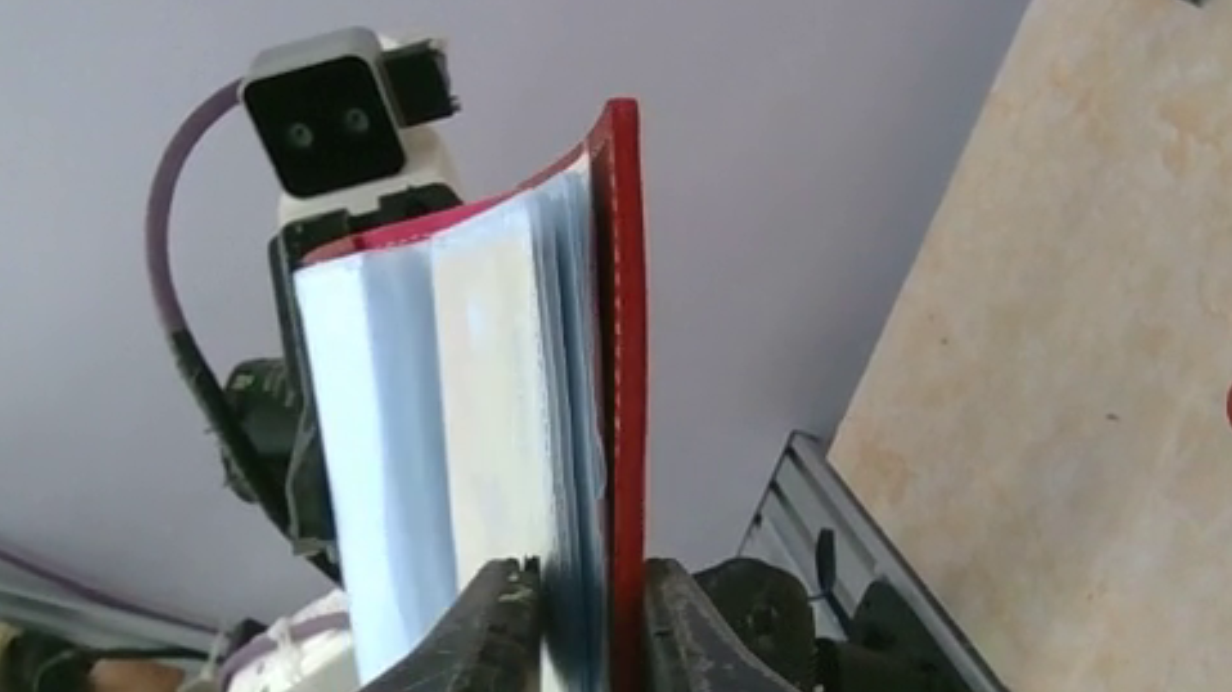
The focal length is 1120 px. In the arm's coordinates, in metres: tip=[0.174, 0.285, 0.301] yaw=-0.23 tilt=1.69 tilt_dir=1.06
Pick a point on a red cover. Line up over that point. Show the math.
Red cover: at (610, 145)
Going straight down, the gripper lands: right of the picture
Gap right in the picture ~ 0.053 m (as if seen from straight overhead; perspective puts the point's pixel left of the landing spot)
Gap up in the picture ~ 0.008 m
Picture right, in the arm's axes = (cos(yaw), sin(yaw)) = (cos(-0.23), sin(-0.23)) = (0.974, -0.228)
Picture up, in the arm's axes = (-sin(yaw), cos(yaw)) = (0.228, 0.974)
Move = gap right * picture right + gap up * picture up = 0.053 * (0.974, -0.228) + 0.008 * (0.228, 0.974) = (0.053, -0.004) m
New position = tip + move = (0.174, 0.285) + (0.053, -0.004) = (0.227, 0.281) m
Length of the move = sqrt(0.053**2 + (-0.004)**2) = 0.053 m
Lined up to begin with (within 0.02 m)? 0.053 >= 0.02, so no
